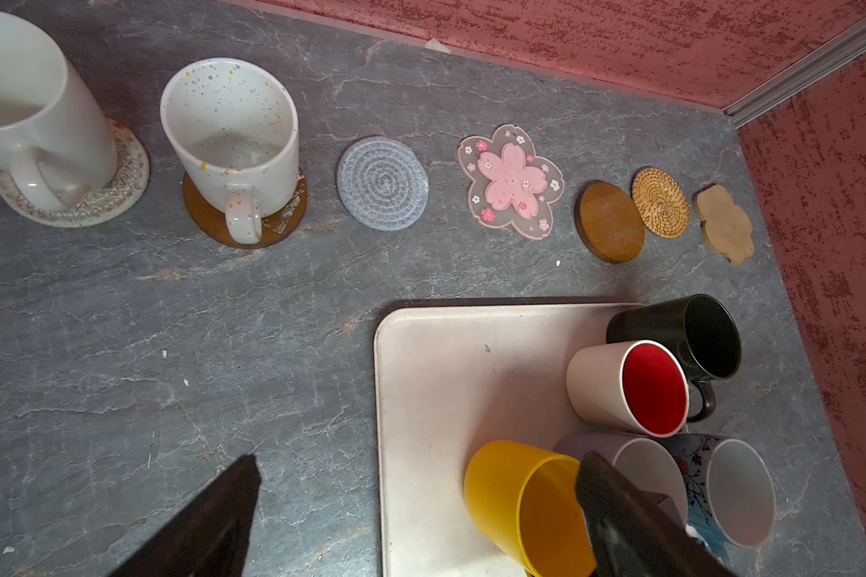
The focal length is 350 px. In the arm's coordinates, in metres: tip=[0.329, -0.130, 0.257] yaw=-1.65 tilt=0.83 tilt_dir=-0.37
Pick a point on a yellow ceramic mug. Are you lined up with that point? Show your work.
Yellow ceramic mug: pixel (518, 486)
Going straight down, the gripper lands at: (337, 418)
Gap right in the image ≈ 0.130 m
Gap up in the image ≈ -0.044 m
Image right, in the arm's axes = (cos(yaw), sin(yaw)) = (cos(-1.65), sin(-1.65)) = (-0.079, -0.997)
Image up, in the arm's axes = (-sin(yaw), cos(yaw)) = (0.997, -0.079)
Move = gap right × image right + gap up × image up = 0.130 × (-0.079, -0.997) + (-0.044) × (0.997, -0.079) = (-0.054, -0.126) m
Target = tip + move = (0.329, -0.130) + (-0.054, -0.126) = (0.275, -0.256) m
Length of the move = √((-0.054)² + (-0.126)²) = 0.137 m
Lined up (within 0.02 m)? 0.137 ≥ 0.02, so no
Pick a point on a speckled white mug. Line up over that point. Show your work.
Speckled white mug: pixel (225, 107)
Going straight down, the gripper lands at: (337, 418)
Gap right in the image ≈ -0.116 m
Gap up in the image ≈ 0.239 m
Image right, in the arm's axes = (cos(yaw), sin(yaw)) = (cos(-1.65), sin(-1.65)) = (-0.079, -0.997)
Image up, in the arm's axes = (-sin(yaw), cos(yaw)) = (0.997, -0.079)
Move = gap right × image right + gap up × image up = -0.116 × (-0.079, -0.997) + 0.239 × (0.997, -0.079) = (0.247, 0.097) m
Target = tip + move = (0.329, -0.130) + (0.247, 0.097) = (0.576, -0.033) m
Length of the move = √(0.247² + 0.097²) = 0.265 m
Lined up to begin with (within 0.02 m)? 0.265 ≥ 0.02, so no
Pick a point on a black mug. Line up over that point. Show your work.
Black mug: pixel (709, 341)
Going straight down, the gripper lands at: (337, 418)
Gap right in the image ≈ 0.395 m
Gap up in the image ≈ 0.071 m
Image right, in the arm's axes = (cos(yaw), sin(yaw)) = (cos(-1.65), sin(-1.65)) = (-0.079, -0.997)
Image up, in the arm's axes = (-sin(yaw), cos(yaw)) = (0.997, -0.079)
Move = gap right × image right + gap up × image up = 0.395 × (-0.079, -0.997) + 0.071 × (0.997, -0.079) = (0.040, -0.399) m
Target = tip + move = (0.329, -0.130) + (0.040, -0.399) = (0.369, -0.529) m
Length of the move = √(0.040² + (-0.399)²) = 0.401 m
Lined up to begin with (within 0.02 m)? 0.401 ≥ 0.02, so no
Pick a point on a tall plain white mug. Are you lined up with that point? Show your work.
Tall plain white mug: pixel (14, 105)
Going straight down, the gripper lands at: (337, 418)
Gap right in the image ≈ -0.261 m
Gap up in the image ≈ 0.217 m
Image right, in the arm's axes = (cos(yaw), sin(yaw)) = (cos(-1.65), sin(-1.65)) = (-0.079, -0.997)
Image up, in the arm's axes = (-sin(yaw), cos(yaw)) = (0.997, -0.079)
Move = gap right × image right + gap up × image up = -0.261 × (-0.079, -0.997) + 0.217 × (0.997, -0.079) = (0.237, 0.243) m
Target = tip + move = (0.329, -0.130) + (0.237, 0.243) = (0.566, 0.113) m
Length of the move = √(0.237² + 0.243²) = 0.339 m
Lined up (within 0.02 m)? 0.339 ≥ 0.02, so no
